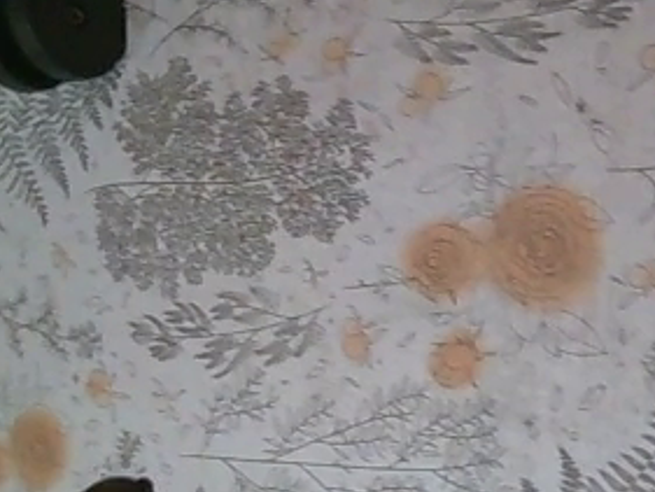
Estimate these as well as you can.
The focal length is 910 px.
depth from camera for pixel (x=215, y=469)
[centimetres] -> 40.7 centimetres
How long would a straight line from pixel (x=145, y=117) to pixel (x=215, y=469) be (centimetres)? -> 16.2 centimetres
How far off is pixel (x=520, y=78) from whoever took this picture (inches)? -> 13.0 inches
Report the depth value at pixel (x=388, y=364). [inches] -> 14.1 inches
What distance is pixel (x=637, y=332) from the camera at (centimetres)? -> 30.4 centimetres
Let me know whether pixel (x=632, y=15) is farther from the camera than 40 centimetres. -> nope
